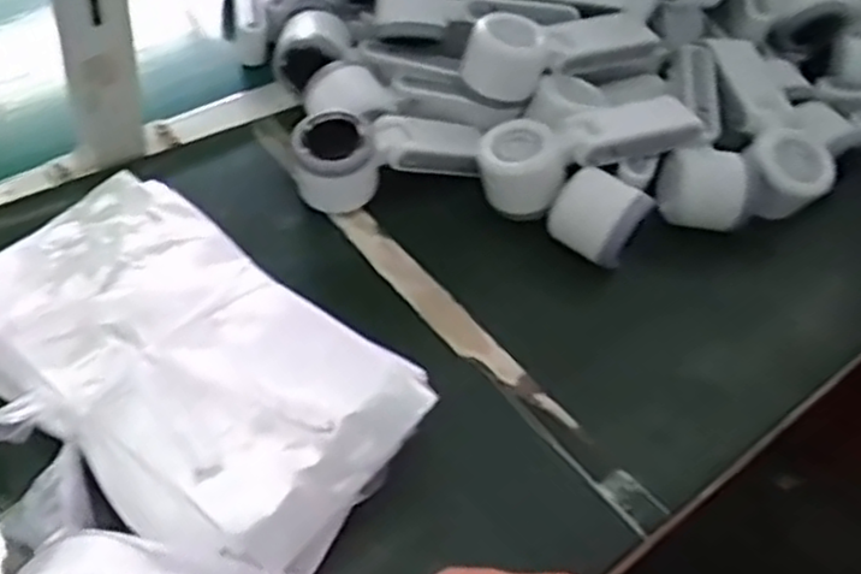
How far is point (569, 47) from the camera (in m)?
0.645
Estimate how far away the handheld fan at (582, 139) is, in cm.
64.2
